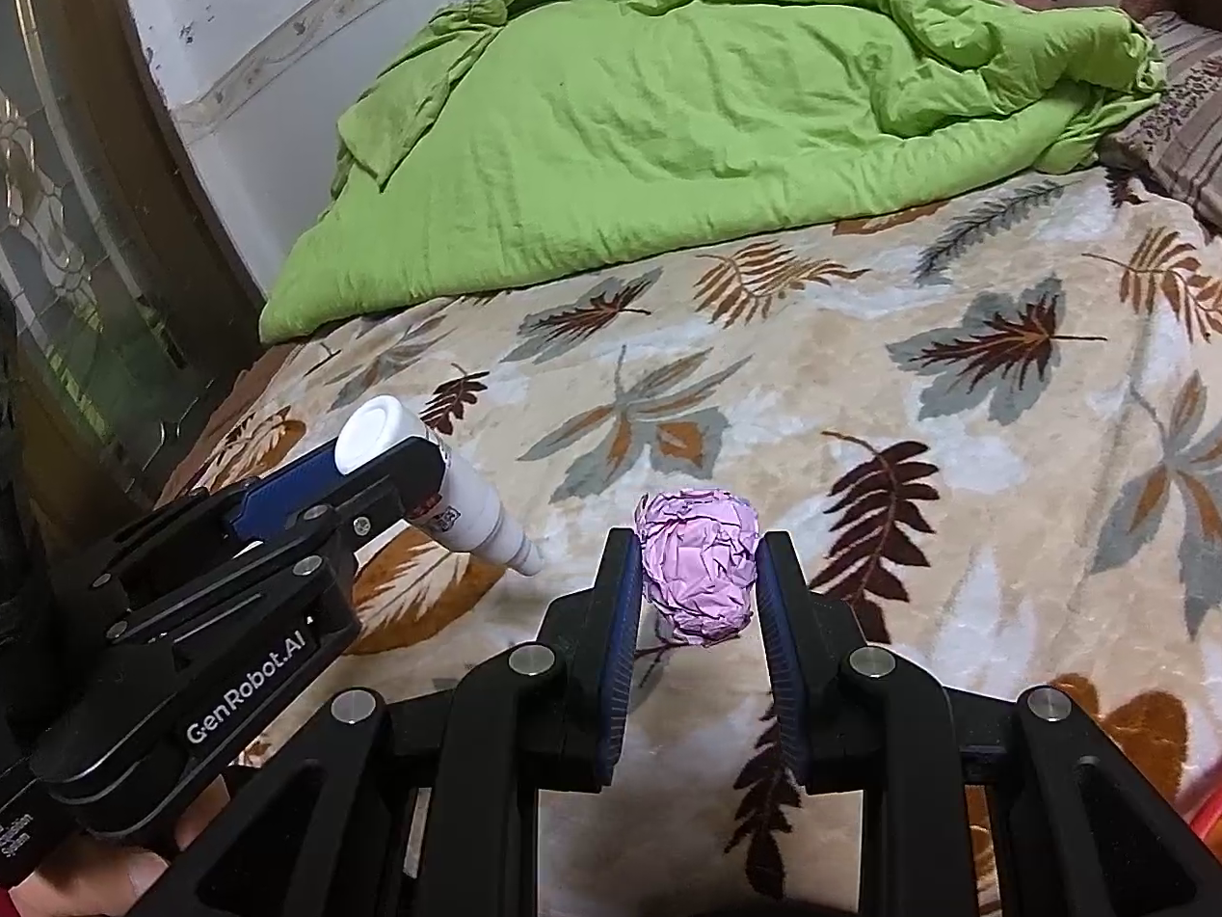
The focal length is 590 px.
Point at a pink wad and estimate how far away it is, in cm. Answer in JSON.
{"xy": [695, 534], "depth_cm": 11.5}
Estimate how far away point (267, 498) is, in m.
0.15
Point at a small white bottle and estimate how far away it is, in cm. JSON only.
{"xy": [464, 517], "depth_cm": 18.7}
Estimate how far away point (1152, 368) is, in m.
0.27
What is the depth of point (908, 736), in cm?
6.3
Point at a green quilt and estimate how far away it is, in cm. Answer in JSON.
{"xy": [743, 68], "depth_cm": 63.7}
